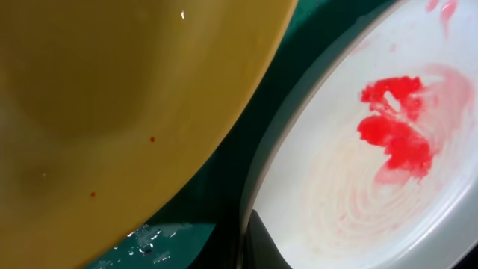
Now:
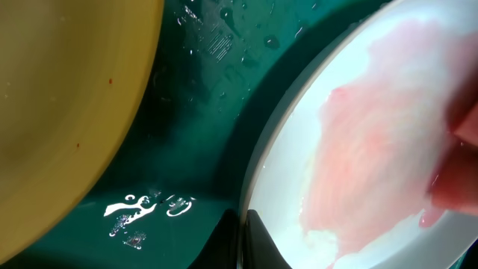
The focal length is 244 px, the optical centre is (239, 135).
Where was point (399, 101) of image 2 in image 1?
[380, 191]
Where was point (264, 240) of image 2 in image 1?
on the gripper
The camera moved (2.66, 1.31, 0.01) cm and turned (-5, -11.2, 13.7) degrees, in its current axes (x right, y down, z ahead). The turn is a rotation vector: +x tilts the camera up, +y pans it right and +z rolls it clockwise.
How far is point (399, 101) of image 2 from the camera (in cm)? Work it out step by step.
In image 1: (380, 191)
Lens distortion: small
Corrected for the turn = (380, 191) rotated by (5, 11.2, -13.7) degrees = (459, 130)
Parallax in x = 459 - 399 = 60 px
Pixels from centre = 459 - 239 = 220 px
Depth = (focal length · move right - pixels from centre · move ahead) / parallax = (244 · 2.66 - 220 · 0.01) / 60 = (649.04 - 2.2) / 60 = 646.84 / 60 = 10.8 cm
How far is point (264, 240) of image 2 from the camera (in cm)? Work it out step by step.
In image 1: it moves with the camera, so can't triangulate
Estimated depth ≈ 6.8 cm
